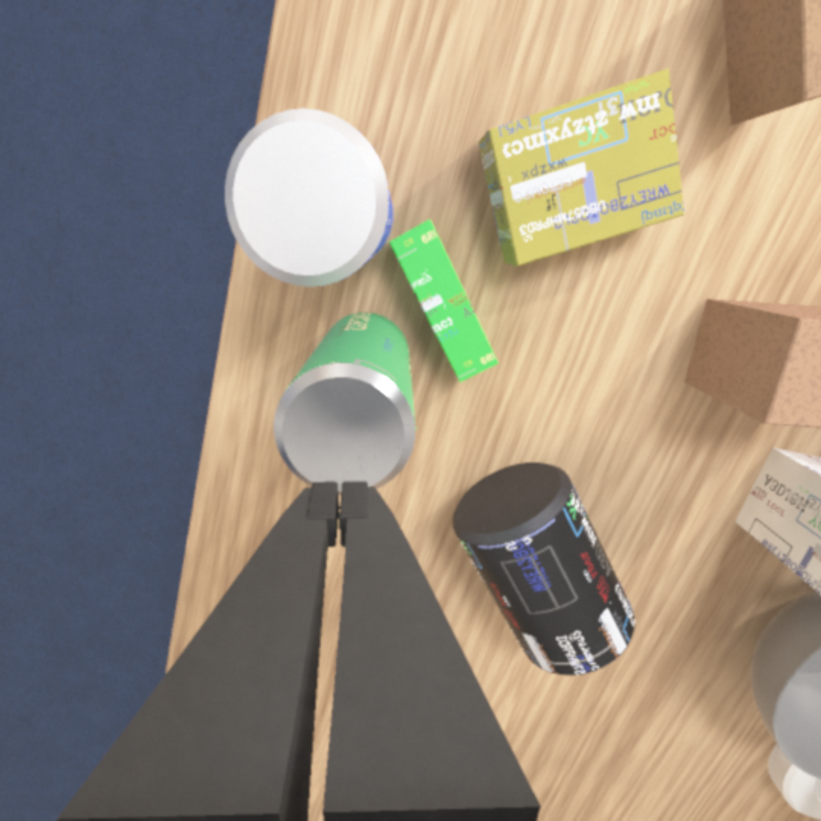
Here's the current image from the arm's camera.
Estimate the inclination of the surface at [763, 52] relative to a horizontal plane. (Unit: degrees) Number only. 90
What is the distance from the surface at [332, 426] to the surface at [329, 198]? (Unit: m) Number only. 0.077
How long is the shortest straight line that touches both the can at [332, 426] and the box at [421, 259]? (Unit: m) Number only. 0.017
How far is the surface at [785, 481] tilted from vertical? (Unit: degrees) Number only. 0
